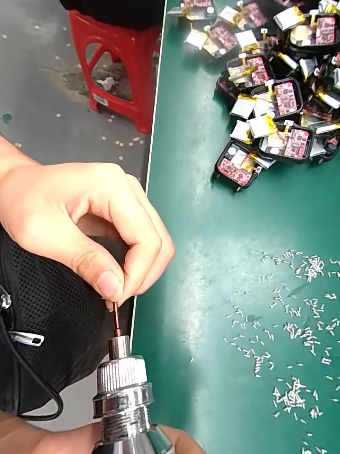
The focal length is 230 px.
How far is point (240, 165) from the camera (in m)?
0.208
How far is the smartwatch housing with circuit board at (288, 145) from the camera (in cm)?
20.2
